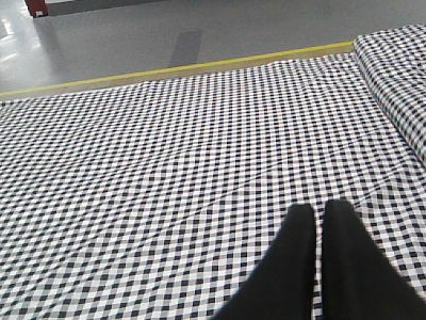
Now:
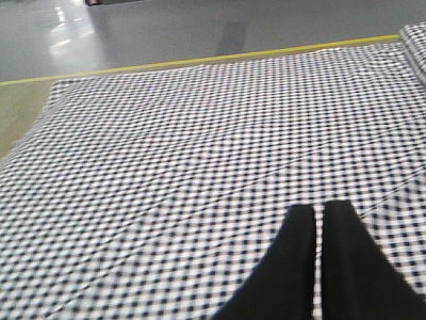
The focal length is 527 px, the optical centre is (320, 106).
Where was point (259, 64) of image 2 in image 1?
[213, 78]
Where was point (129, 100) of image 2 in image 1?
[72, 121]
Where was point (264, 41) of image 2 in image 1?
[220, 50]
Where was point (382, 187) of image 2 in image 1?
hidden
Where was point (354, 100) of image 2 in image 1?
[308, 115]
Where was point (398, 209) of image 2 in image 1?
hidden
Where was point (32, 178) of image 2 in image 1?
out of view
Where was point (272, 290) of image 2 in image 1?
on the gripper
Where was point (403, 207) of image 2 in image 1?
hidden
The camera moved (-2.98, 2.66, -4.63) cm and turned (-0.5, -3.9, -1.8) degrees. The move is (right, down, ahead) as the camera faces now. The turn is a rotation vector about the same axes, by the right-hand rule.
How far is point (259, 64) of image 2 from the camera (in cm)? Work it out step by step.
In image 1: (213, 78)
Lens distortion: small
Corrected for the turn = (213, 78) rotated by (0.5, 3.9, 1.8) degrees = (251, 71)
Shift in x = 251 - 259 = -8 px, too small to triangulate
Depth by eye ≈ 154.3 cm
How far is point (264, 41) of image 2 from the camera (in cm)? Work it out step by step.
In image 1: (220, 50)
Lens distortion: small
Corrected for the turn = (220, 50) rotated by (0.5, 3.9, 1.8) degrees = (259, 43)
Shift in x = 259 - 264 = -5 px, too small to triangulate
Depth by eye ≈ 337.8 cm
